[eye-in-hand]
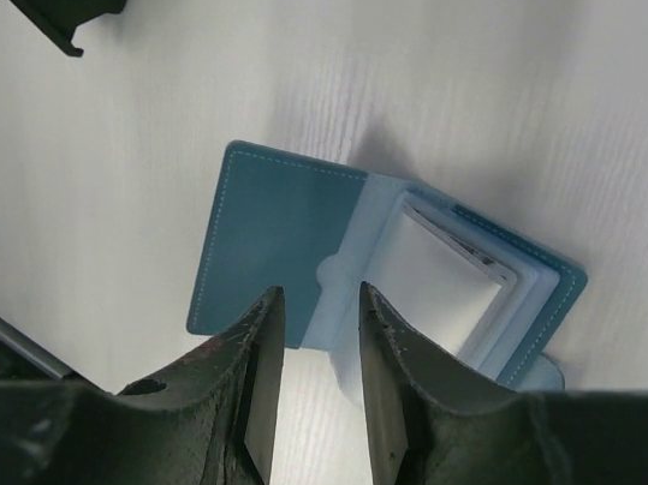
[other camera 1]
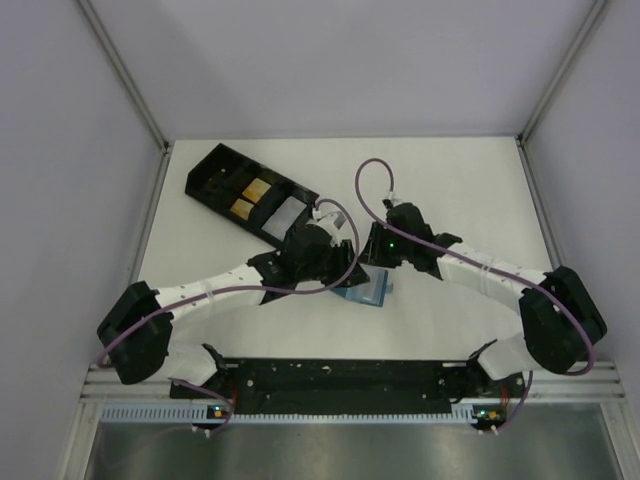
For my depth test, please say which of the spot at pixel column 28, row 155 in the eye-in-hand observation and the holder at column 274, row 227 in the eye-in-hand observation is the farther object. Farther: the spot at pixel column 28, row 155 in the eye-in-hand observation
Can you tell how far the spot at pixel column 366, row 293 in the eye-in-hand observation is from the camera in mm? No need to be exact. Somewhere near 135 millimetres.
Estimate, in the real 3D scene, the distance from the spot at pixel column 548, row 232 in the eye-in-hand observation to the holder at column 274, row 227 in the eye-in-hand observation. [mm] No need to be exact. 110 millimetres or so.
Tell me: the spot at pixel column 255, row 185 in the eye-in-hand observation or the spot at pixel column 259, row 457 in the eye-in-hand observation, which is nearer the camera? The nearer one is the spot at pixel column 259, row 457 in the eye-in-hand observation.
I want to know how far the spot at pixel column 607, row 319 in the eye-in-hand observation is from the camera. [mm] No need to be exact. Roughly 177 millimetres from the viewpoint.
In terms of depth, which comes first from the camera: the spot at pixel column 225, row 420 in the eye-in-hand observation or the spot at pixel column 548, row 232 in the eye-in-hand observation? The spot at pixel column 225, row 420 in the eye-in-hand observation, by the look of it.
